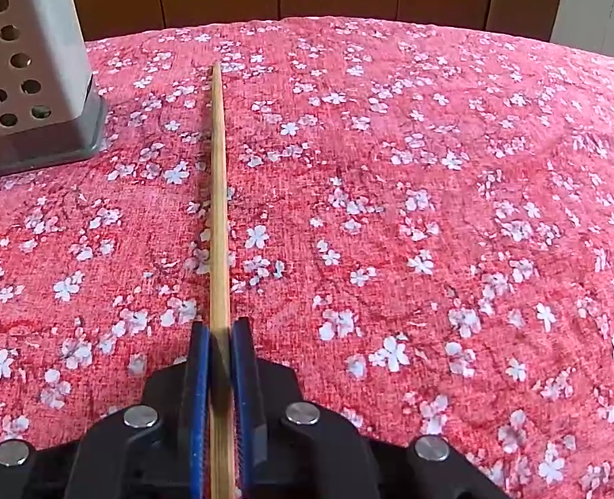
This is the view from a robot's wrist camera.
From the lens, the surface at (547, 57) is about 11.9in away.
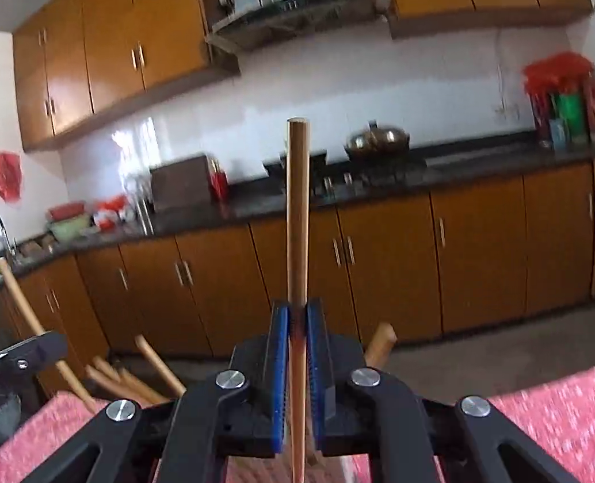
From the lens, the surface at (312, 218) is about 56.3in away.
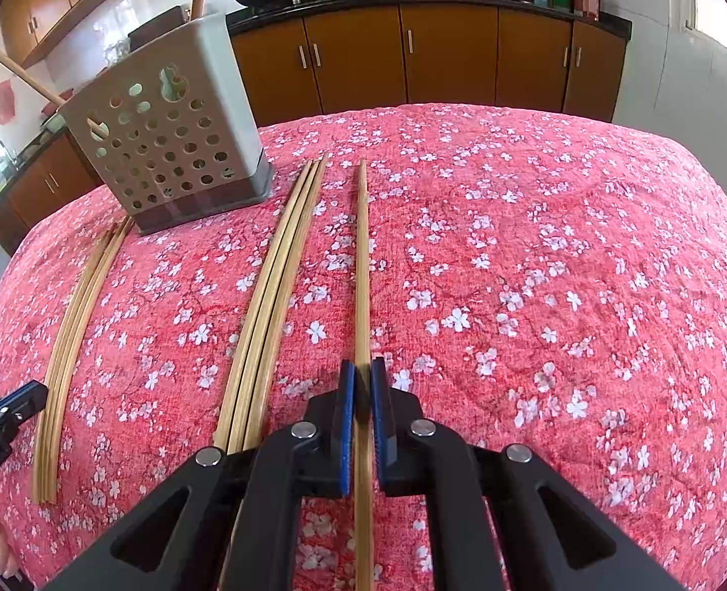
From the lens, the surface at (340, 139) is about 9.9in away.
